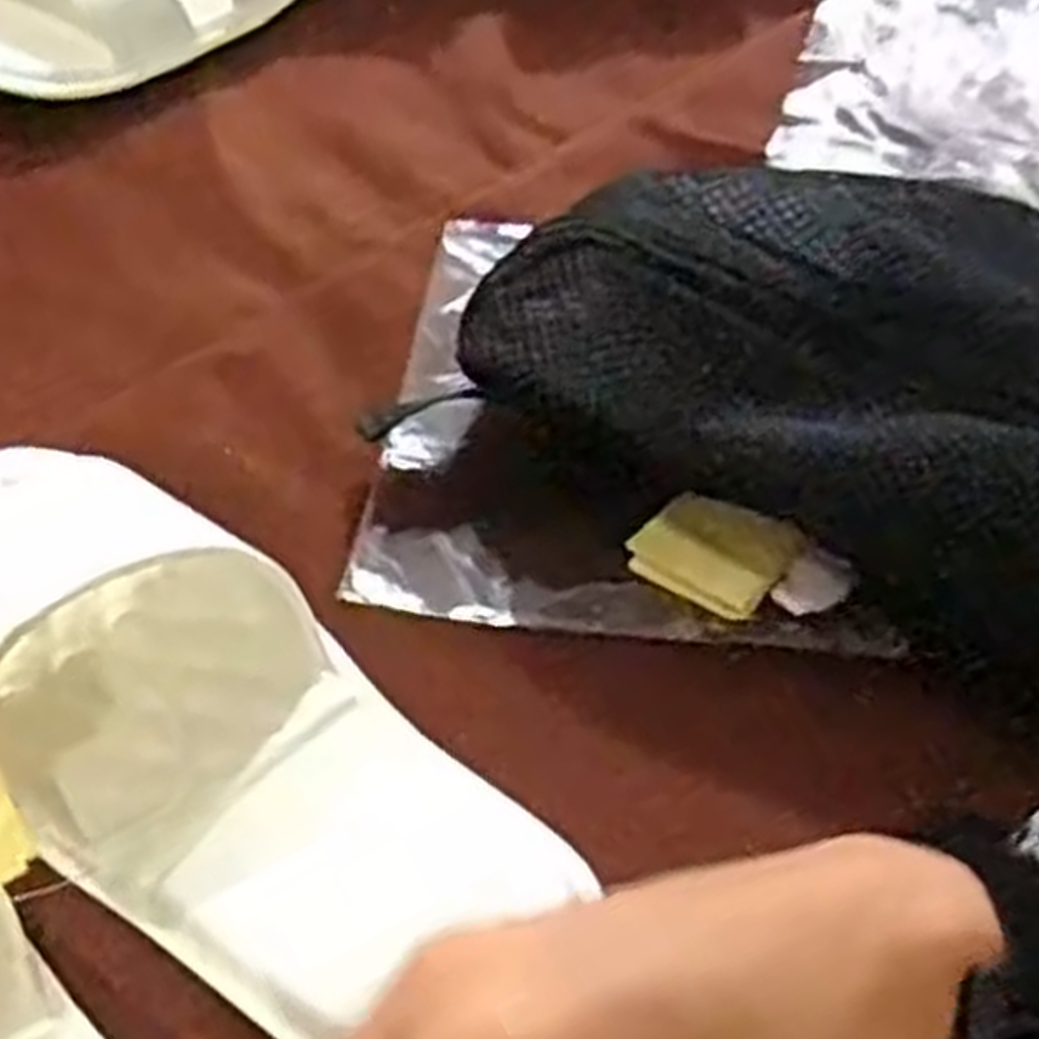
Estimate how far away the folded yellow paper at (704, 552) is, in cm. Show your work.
Opposite edges: (643, 523), (772, 597)
Physical span ≈ 4.4 cm
Apparent span = sqrt((772 - 643)^2 + (597 - 523)^2) = 149 px
Focal length ≈ 1390 px
Distance from the camera = focal length * physical span / apparent span = 1390 * 4.4 / 149 = 41.0 cm
